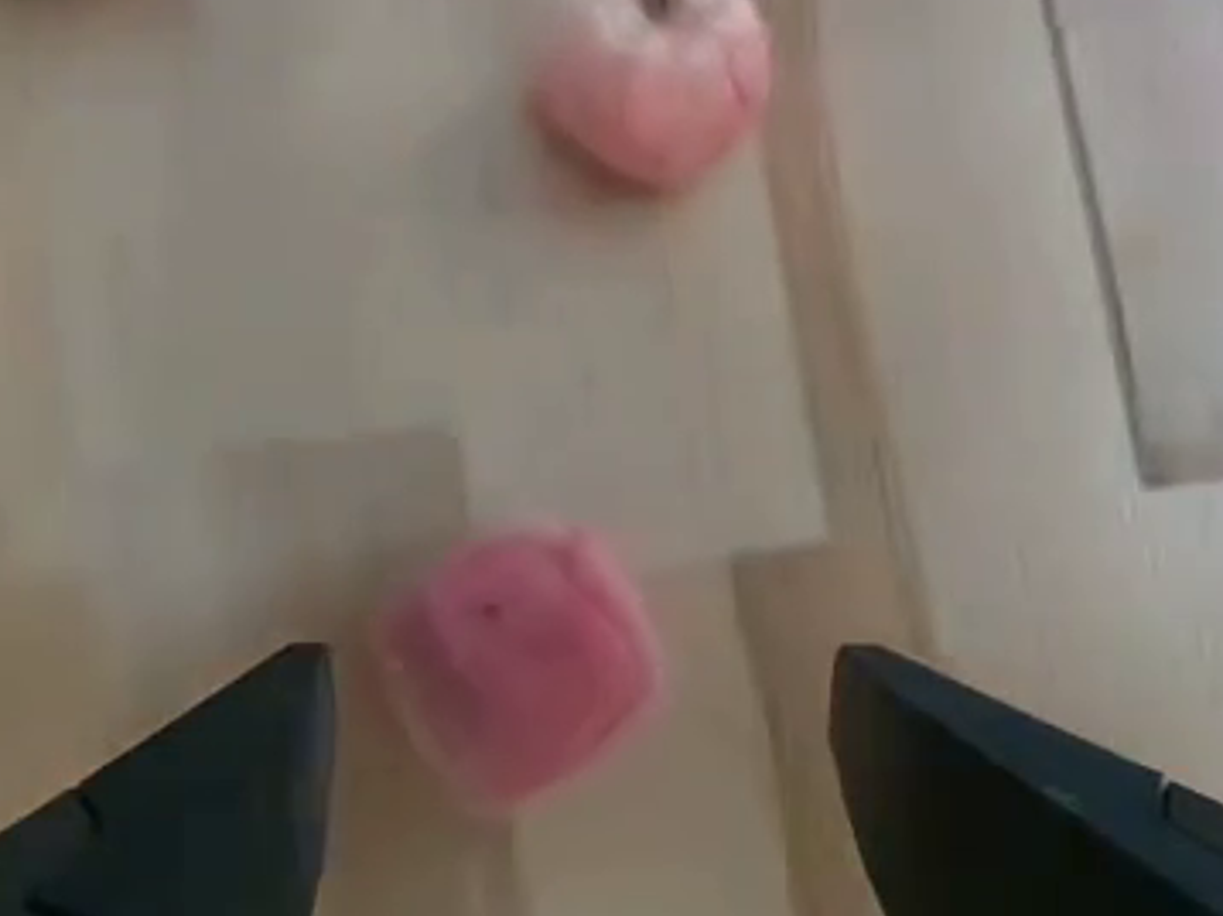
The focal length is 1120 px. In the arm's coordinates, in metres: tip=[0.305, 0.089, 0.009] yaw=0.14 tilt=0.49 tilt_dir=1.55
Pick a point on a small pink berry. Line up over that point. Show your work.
Small pink berry: pixel (514, 668)
Going straight down, the gripper lands at: (610, 696)
Offset right in the image ≈ -0.010 m
Offset up in the image ≈ 0.002 m
Image right, in the arm's axes = (cos(yaw), sin(yaw)) = (cos(0.14), sin(0.14)) = (0.990, 0.140)
Image up, in the arm's axes = (-sin(yaw), cos(yaw)) = (-0.140, 0.990)
Move = offset right × image right + offset up × image up = -0.010 × (0.990, 0.140) + 0.002 × (-0.140, 0.990) = (-0.010, 0.001) m
Target = tip + move = (0.305, 0.089) + (-0.010, 0.001) = (0.295, 0.090) m
Length of the move = √((-0.010)² + 0.001²) = 0.010 m
Lined up to begin with (within 0.02 m)? 0.010 < 0.02, so yes
